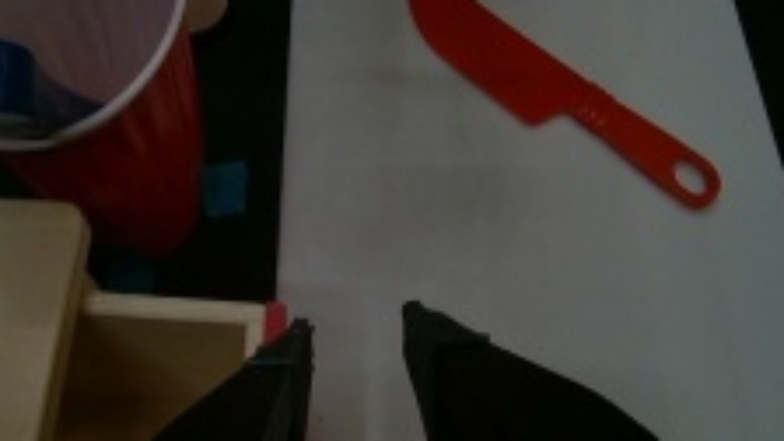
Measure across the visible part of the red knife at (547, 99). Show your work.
True size ≈ 3.4 cm
Opposite edges: (530, 125), (568, 71)
Size in the image = √((568 − 530)² + (125 − 71)²) = 66 px
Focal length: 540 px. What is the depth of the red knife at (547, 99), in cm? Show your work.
Depth = focal length × true size / size in the image = 540 × 3.4 / 66 = 27.8 cm
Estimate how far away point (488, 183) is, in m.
0.26
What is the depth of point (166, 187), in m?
0.21
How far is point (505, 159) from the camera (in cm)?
26.7
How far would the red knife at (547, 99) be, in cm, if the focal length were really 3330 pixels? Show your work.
Depth = focal length × true size / size in the image = 3330 × 3.4 / 66 = 171.5 cm
